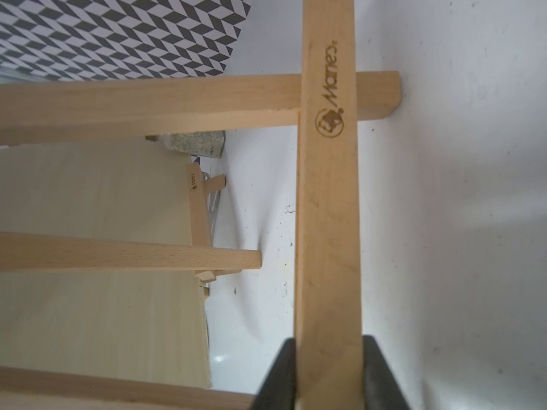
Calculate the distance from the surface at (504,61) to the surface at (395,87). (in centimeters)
3.9
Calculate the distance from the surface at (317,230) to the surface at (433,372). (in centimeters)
8.4
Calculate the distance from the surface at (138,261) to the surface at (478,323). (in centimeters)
23.6
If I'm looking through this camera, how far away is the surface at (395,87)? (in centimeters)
10.4
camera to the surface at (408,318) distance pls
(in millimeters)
108
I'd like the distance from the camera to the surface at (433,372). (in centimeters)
9.7
